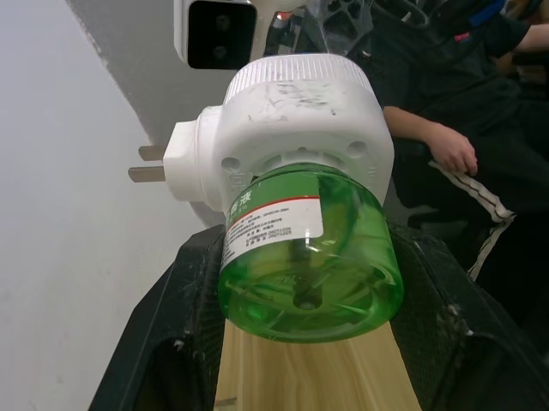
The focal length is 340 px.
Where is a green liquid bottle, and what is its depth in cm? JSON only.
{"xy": [311, 274], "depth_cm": 6.7}
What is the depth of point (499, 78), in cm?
87.4
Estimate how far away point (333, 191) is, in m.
0.07
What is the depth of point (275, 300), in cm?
7.3
